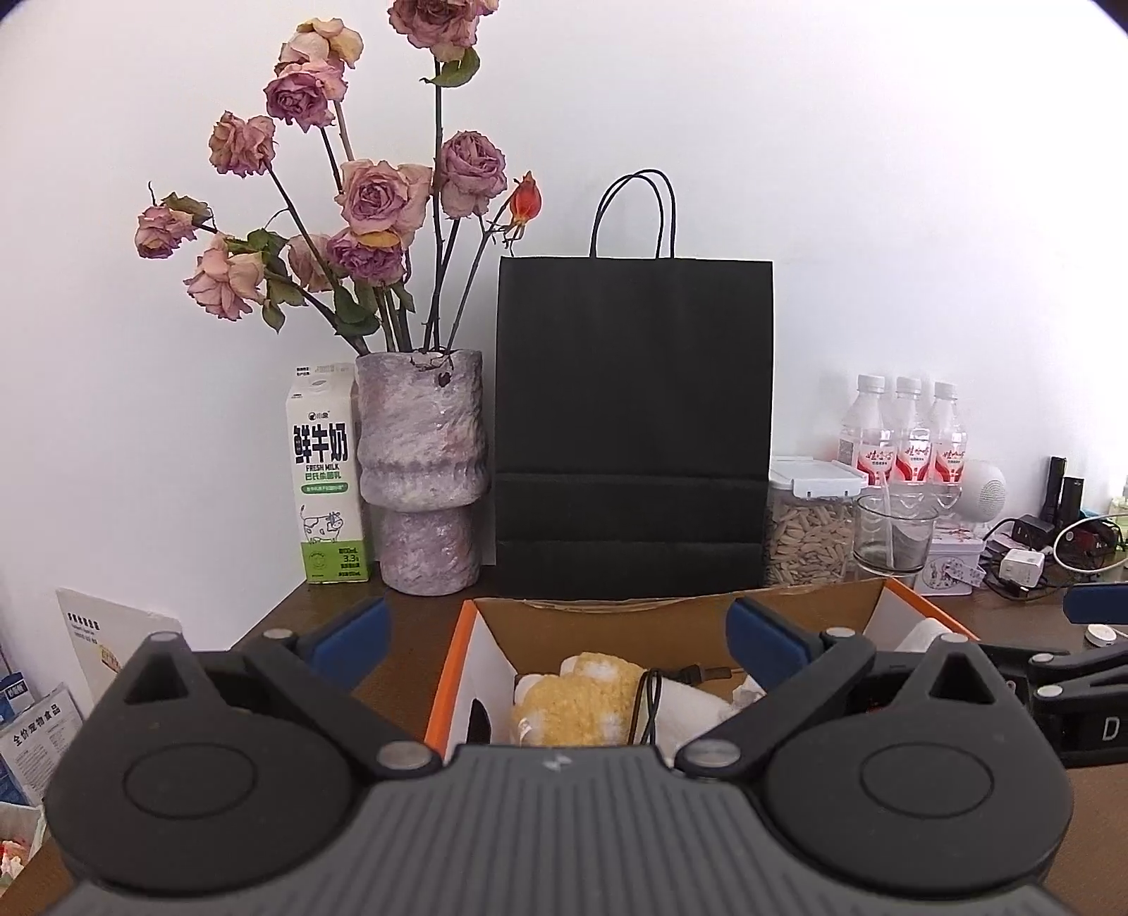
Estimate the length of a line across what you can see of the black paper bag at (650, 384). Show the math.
Physical size ≈ 25.0 cm
Edge pixels: (497, 382), (771, 387)
Apparent size = √((771 - 497)² + (387 - 382)²) = 274 px
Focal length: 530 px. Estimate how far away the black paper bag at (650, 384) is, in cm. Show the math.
Depth = focal length · physical size / apparent size = 530 · 25.0 / 274 = 48.4 cm
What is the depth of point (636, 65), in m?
0.488
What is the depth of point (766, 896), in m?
0.034
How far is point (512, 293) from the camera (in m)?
0.459
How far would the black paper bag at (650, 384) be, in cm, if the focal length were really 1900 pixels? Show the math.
Depth = focal length · physical size / apparent size = 1900 · 25.0 / 274 = 173.4 cm
